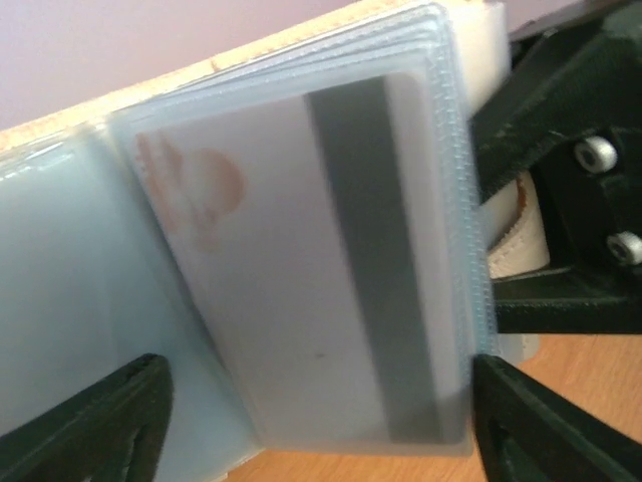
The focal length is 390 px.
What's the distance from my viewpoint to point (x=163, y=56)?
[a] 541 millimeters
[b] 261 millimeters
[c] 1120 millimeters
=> a
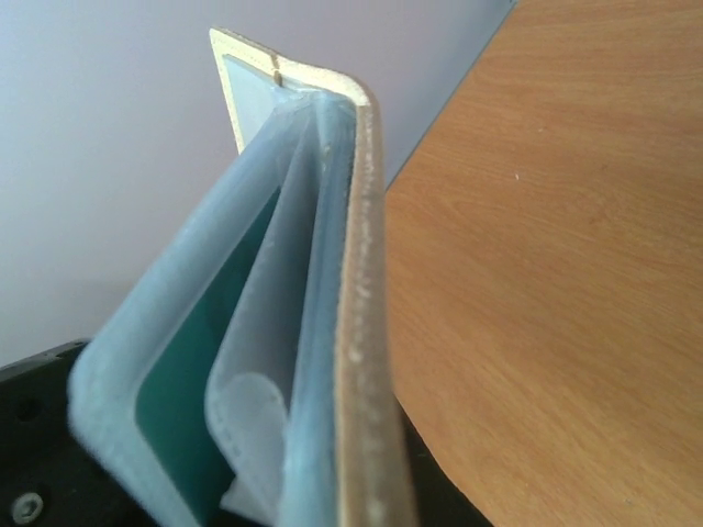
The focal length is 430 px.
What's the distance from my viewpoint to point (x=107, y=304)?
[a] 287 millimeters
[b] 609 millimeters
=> b
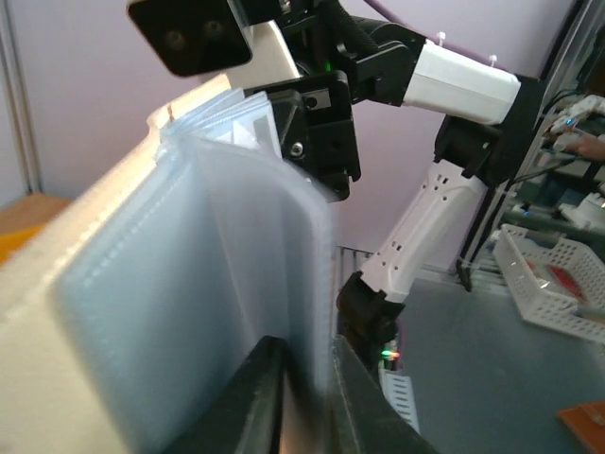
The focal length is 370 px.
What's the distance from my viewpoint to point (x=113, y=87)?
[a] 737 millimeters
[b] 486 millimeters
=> a
